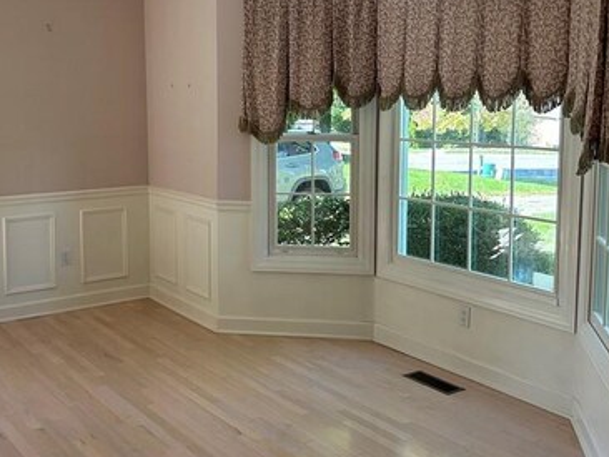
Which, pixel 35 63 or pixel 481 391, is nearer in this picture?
pixel 481 391

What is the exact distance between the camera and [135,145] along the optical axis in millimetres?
5343

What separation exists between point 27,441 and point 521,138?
2.80 meters

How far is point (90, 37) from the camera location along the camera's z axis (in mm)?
4996

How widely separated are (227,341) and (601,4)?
2.95 meters

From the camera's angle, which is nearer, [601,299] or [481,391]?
[601,299]

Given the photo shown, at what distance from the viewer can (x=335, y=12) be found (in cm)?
416

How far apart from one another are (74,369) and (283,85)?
6.81ft

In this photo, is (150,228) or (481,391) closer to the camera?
(481,391)

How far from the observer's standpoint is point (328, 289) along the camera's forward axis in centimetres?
463

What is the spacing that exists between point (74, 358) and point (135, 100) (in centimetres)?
201

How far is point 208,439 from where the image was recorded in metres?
3.32

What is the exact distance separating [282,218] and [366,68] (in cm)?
113

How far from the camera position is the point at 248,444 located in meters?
3.28

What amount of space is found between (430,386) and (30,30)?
347 cm

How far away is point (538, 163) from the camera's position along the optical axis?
144 inches

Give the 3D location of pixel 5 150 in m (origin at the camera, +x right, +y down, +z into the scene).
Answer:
(-2.07, -0.54, 4.80)

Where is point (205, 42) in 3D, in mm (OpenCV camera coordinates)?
(-648, -1219, 4566)

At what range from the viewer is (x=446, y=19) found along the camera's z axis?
372cm

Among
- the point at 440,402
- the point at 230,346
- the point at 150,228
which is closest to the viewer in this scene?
the point at 440,402

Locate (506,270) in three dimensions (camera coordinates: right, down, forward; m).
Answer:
(1.06, 0.21, 3.89)

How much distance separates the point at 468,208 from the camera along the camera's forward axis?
4015 mm

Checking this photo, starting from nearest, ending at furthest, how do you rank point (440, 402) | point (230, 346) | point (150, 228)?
point (440, 402)
point (230, 346)
point (150, 228)
